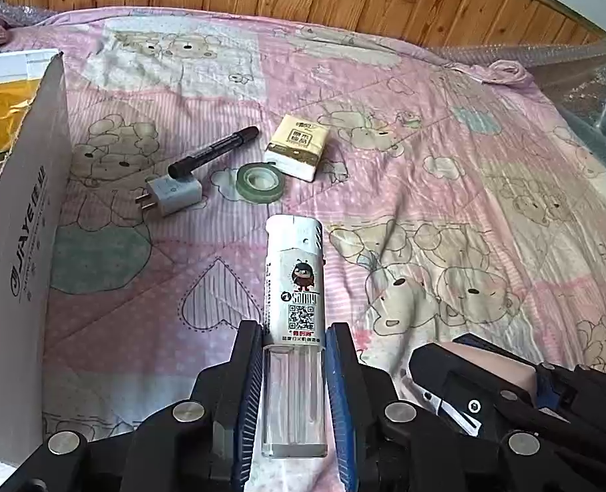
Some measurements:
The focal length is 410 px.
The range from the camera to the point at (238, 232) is 35.7 centimetres.
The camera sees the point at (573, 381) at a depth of 14.6 centimetres.
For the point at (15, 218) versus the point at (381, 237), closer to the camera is the point at (15, 218).
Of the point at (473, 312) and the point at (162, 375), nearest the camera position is the point at (162, 375).
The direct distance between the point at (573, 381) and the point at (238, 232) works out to 28.4 centimetres.
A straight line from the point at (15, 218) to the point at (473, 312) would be 38.0 centimetres long.
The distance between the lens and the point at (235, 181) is 38.6 centimetres.
